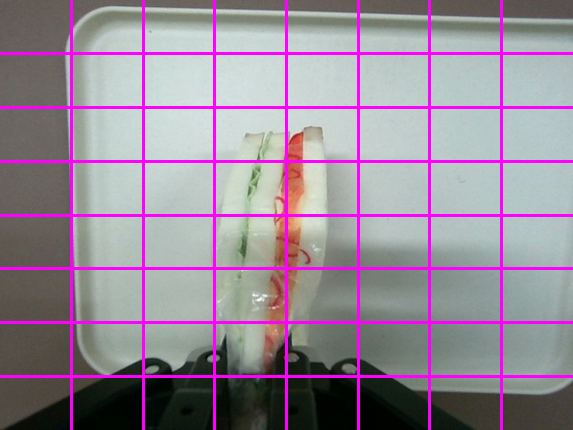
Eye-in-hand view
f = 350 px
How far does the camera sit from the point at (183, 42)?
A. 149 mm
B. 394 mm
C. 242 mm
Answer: C.
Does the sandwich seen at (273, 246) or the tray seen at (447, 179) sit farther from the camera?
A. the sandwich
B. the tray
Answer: B.
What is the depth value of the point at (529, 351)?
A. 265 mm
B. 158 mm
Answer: A.
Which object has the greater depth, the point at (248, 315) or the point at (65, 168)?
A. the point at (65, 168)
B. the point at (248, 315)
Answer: A.
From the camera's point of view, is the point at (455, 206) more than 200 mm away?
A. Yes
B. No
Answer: A.
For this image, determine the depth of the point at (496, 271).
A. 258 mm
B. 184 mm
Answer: A.
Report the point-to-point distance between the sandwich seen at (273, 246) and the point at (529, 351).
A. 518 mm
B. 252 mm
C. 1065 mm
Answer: B.
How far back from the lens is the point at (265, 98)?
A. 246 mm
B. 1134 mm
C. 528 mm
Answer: A.
